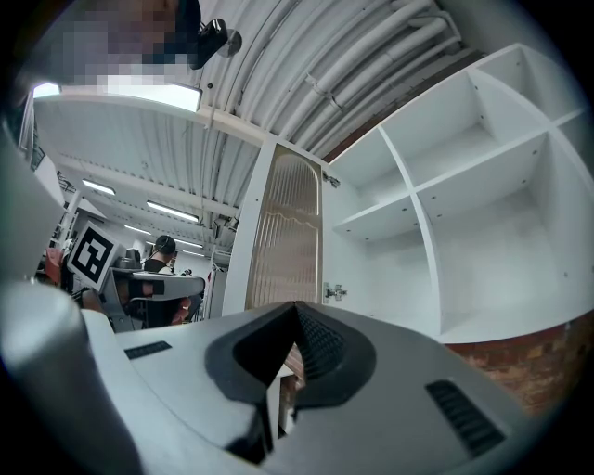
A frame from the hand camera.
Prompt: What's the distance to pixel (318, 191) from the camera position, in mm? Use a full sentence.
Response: Pixel (318, 191) sits 503 mm from the camera.

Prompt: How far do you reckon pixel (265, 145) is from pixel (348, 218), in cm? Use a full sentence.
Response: From pixel (265, 145) to pixel (348, 218) it is 37.8 cm.

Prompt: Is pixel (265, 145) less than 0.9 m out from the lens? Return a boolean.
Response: True

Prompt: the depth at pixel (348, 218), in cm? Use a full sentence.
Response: In this image, the depth of pixel (348, 218) is roughly 43.1 cm.

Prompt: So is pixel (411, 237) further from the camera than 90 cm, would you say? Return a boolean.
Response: False

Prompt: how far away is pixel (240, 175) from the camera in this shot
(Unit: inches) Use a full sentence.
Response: Pixel (240, 175) has a depth from the camera of 78.3 in.

